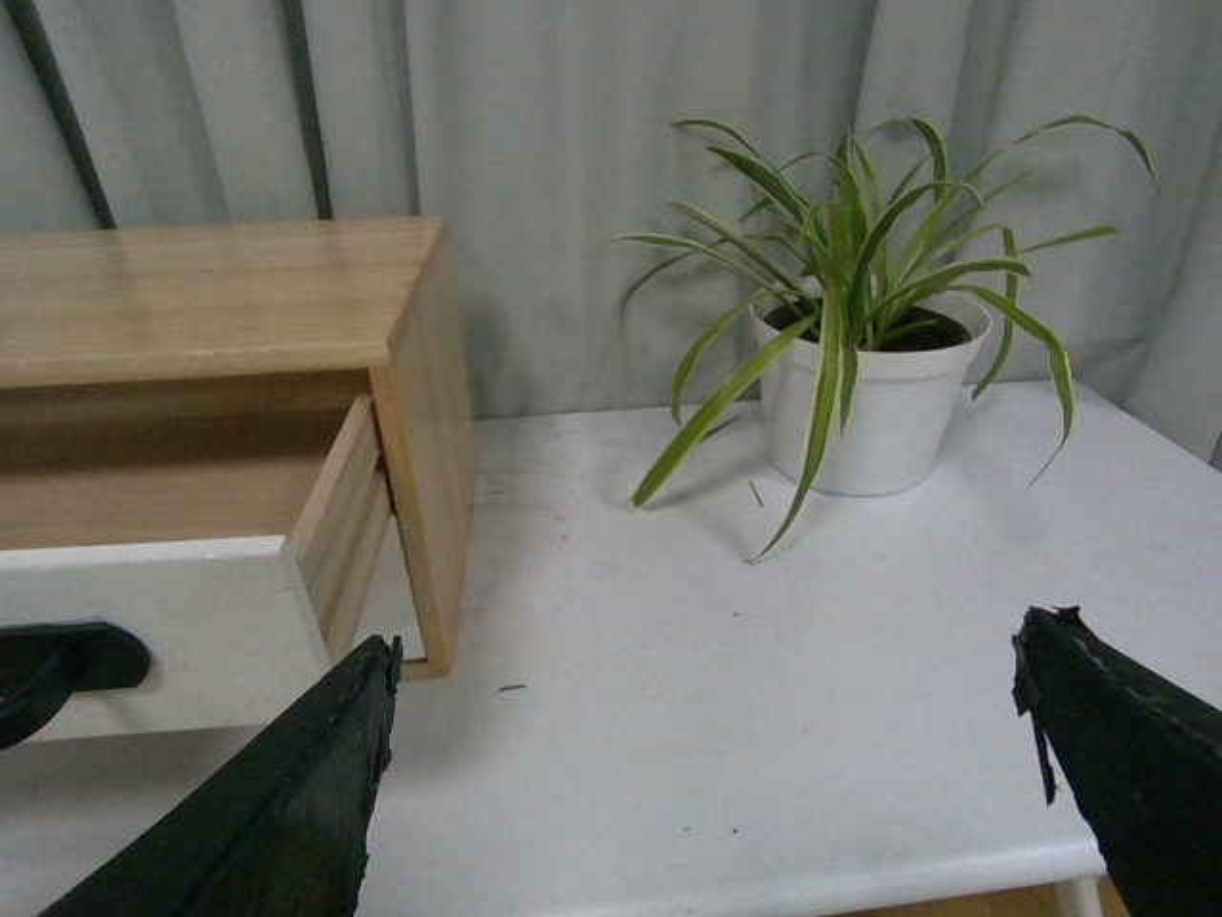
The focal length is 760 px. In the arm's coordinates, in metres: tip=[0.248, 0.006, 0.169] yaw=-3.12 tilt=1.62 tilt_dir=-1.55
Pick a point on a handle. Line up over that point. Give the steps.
Handle: at (48, 660)
Spot straight below the gripper: below the image
Gap right in the image ≈ -0.168 m
Gap up in the image ≈ 0.084 m
Image right, in the arm's axes = (cos(yaw), sin(yaw)) = (cos(-3.12), sin(-3.12)) = (-1.000, -0.022)
Image up, in the arm's axes = (-sin(yaw), cos(yaw)) = (0.022, -1.000)
Move = gap right · image right + gap up · image up = -0.168 · (-1.000, -0.022) + 0.084 · (0.022, -1.000) = (0.170, -0.080) m
Goal = tip + move = (0.248, 0.006) + (0.170, -0.080) = (0.418, -0.074) m
Distance to move = √(0.170² + (-0.080)²) = 0.188 m
Already lined up (within 0.02 m)? 0.188 ≥ 0.02, so no
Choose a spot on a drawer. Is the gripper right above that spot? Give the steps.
Drawer: at (188, 564)
Spot straight below the gripper: below the image
Gap right in the image ≈ -0.125 m
Gap up in the image ≈ 0.093 m
Image right, in the arm's axes = (cos(yaw), sin(yaw)) = (cos(-3.12), sin(-3.12)) = (-1.000, -0.022)
Image up, in the arm's axes = (-sin(yaw), cos(yaw)) = (0.022, -1.000)
Move = gap right · image right + gap up · image up = -0.125 · (-1.000, -0.022) + 0.093 · (0.022, -1.000) = (0.127, -0.090) m
Goal = tip + move = (0.248, 0.006) + (0.127, -0.090) = (0.375, -0.084) m
Distance to move = √(0.127² + (-0.090)²) = 0.156 m
Lined up (within 0.02 m)? 0.156 ≥ 0.02, so no
